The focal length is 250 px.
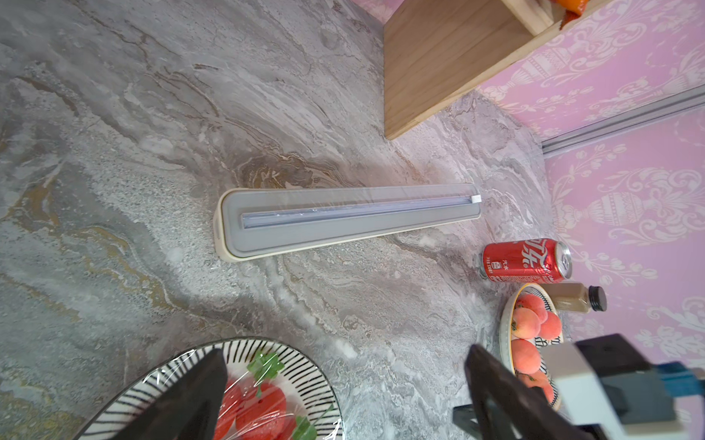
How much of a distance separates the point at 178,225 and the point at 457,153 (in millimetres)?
464

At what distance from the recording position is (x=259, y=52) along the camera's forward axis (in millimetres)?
292

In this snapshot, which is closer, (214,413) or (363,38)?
(214,413)

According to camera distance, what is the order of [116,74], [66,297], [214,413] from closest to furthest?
[214,413], [66,297], [116,74]

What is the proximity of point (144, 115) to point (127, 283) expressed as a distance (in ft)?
0.44

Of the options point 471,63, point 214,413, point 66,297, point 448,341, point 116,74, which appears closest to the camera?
point 214,413

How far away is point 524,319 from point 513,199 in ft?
0.87

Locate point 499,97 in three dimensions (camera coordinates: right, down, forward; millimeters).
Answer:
(353, -278, 614)

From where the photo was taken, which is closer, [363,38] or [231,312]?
[231,312]

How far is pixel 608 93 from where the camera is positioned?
0.59 m

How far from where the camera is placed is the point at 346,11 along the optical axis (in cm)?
38.5

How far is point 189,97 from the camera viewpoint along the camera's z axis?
0.795 ft

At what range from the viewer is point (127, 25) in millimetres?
223

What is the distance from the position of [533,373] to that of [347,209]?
1.438ft

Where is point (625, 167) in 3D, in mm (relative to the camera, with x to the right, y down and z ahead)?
(690, -126, 654)

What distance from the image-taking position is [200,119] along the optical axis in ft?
0.81

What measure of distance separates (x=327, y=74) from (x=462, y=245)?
0.34 metres

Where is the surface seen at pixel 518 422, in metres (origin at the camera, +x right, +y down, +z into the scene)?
(0.044, 0.051, 0.070)

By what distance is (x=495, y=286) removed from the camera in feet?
1.60

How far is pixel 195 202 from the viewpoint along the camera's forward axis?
232 mm

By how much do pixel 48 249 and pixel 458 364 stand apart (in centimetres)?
47.2

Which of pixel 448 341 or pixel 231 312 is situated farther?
pixel 448 341

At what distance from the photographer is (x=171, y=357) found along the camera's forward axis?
7.80 inches
